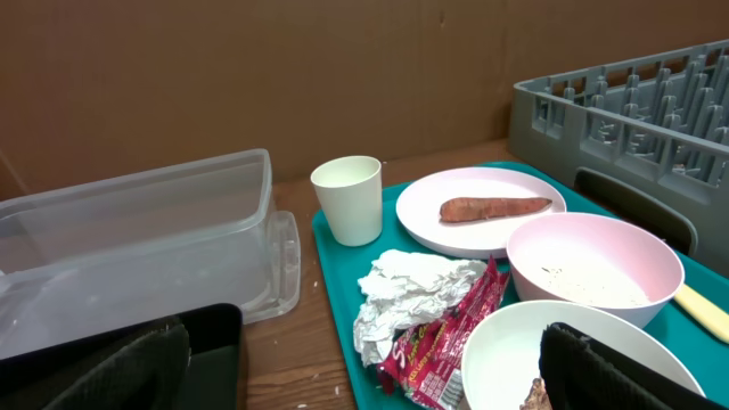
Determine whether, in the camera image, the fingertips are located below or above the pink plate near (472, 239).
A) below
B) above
A

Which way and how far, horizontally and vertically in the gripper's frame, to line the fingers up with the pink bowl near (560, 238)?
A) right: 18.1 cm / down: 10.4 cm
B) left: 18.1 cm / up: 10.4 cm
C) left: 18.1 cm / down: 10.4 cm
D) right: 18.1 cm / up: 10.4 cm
A

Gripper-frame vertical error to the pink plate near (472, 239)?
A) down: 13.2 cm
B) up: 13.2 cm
A

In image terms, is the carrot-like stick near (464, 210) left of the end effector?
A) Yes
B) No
B

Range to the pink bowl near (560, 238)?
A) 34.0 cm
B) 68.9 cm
A

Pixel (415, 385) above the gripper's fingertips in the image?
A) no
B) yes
A

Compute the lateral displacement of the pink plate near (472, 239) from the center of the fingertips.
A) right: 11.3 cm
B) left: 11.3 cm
A

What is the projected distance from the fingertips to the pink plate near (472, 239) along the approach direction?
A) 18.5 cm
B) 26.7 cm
B

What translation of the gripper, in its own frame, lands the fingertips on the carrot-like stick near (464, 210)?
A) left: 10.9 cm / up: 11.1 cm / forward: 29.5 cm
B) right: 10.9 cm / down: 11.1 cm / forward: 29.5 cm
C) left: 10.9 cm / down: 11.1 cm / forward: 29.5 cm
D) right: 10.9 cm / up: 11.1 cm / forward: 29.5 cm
B

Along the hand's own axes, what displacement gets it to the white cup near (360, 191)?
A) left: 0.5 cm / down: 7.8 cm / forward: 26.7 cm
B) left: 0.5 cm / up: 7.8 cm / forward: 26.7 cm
A

